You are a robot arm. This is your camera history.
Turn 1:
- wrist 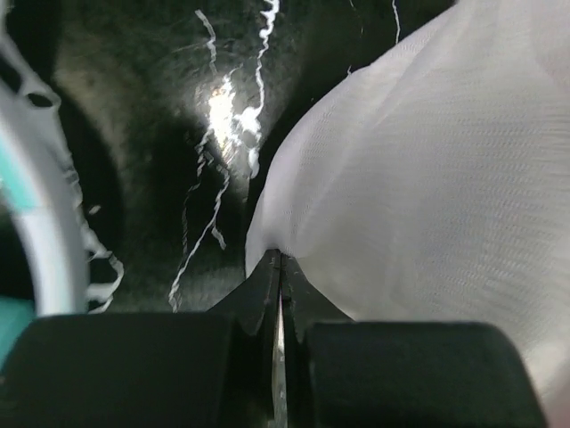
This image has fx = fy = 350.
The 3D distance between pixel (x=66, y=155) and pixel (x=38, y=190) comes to 37 mm.
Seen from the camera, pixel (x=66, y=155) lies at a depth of 112 mm.
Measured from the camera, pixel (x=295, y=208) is 139 mm away.
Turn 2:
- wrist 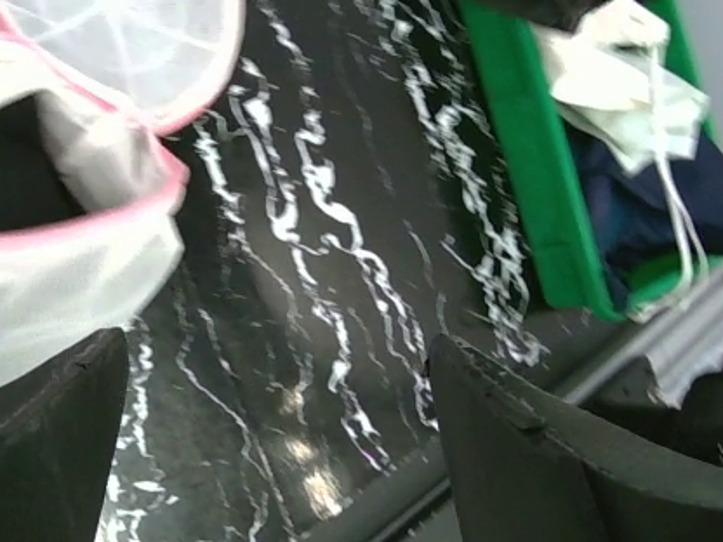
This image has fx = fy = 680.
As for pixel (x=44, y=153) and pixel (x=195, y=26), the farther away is pixel (x=195, y=26).
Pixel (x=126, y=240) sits 277 mm from the camera.
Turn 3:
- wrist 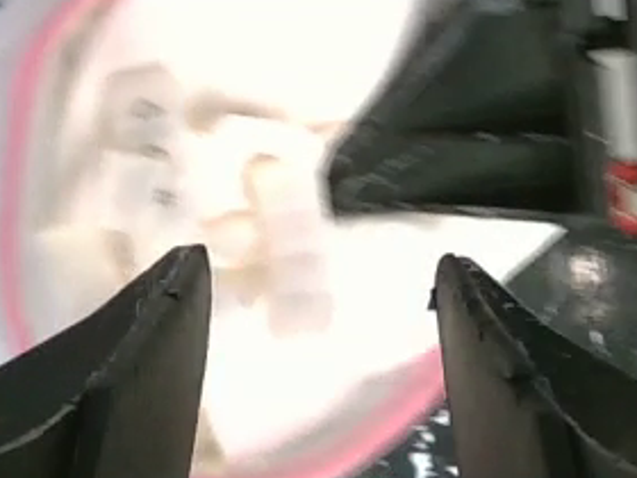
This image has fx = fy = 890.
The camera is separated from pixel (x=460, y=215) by 247 mm.
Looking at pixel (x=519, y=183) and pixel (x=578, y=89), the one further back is pixel (x=519, y=183).
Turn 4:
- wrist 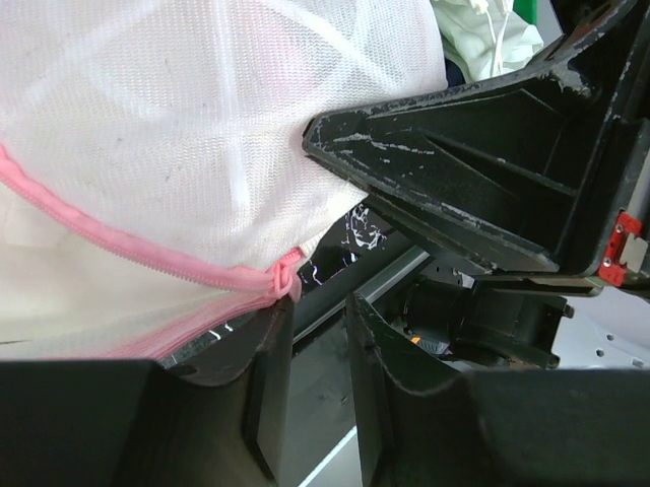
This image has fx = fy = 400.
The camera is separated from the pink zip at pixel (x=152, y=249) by 110 mm.
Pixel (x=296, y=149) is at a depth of 115 mm.
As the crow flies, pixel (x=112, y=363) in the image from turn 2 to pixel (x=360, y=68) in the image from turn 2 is 404 mm.
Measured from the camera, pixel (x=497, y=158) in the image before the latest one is 234 mm away.
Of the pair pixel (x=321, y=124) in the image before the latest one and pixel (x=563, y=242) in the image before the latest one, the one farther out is pixel (x=563, y=242) in the image before the latest one.
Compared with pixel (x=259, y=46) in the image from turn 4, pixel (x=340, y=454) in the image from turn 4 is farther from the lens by 291 mm.
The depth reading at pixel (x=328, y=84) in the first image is 135 mm.
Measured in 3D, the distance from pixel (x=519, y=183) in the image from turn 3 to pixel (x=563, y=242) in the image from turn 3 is 136 mm.
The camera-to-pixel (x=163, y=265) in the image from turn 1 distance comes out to 138 mm.
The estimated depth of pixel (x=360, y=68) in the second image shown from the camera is 493 mm.
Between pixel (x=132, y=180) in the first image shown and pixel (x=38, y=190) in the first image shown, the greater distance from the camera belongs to pixel (x=132, y=180) in the first image shown.
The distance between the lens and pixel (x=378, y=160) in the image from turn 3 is 244 mm.
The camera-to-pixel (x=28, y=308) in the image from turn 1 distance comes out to 106 mm.
